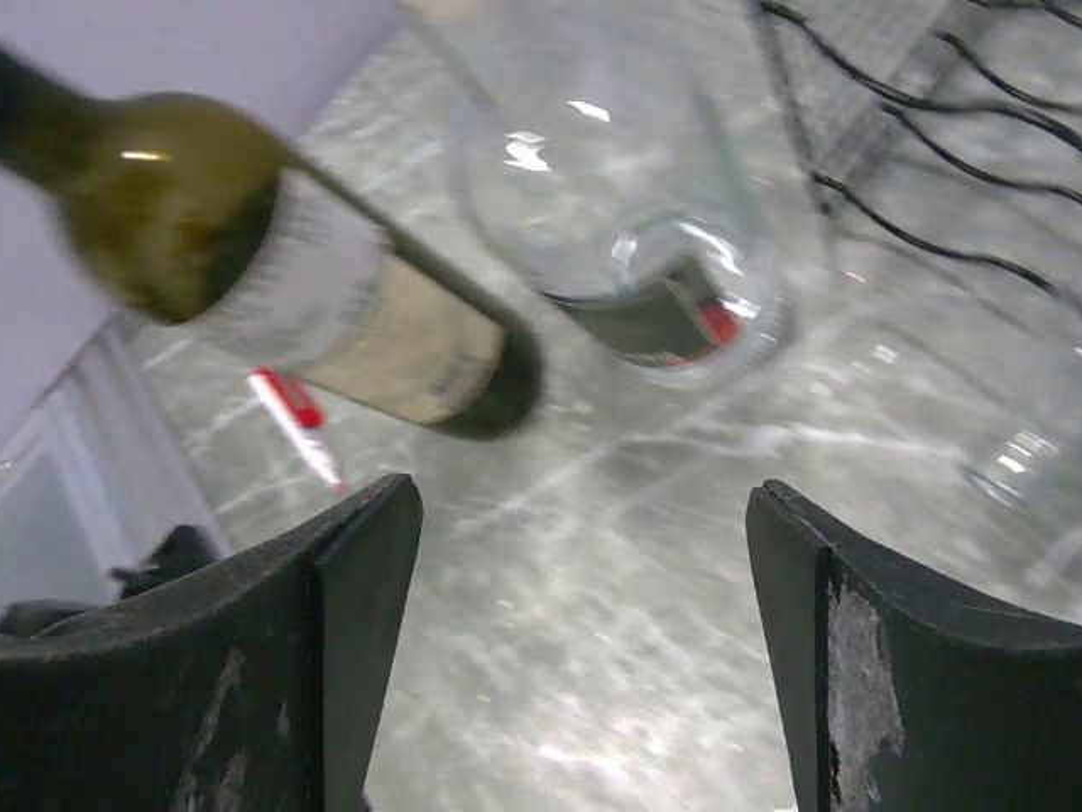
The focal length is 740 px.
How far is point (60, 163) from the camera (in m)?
0.194
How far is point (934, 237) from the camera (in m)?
0.321
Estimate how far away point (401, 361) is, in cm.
28.9
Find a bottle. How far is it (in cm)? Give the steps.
Position in the image: (217, 232)
Edges: (154, 319), (249, 118)
Size in pixels = √((249 − 154)² + (319 − 118)²) = 222 px
Real size ≈ 6.8 cm
Depth = focal length × real size ÷ size in pixels = 740 × 6.8 ÷ 222 = 22.7 cm
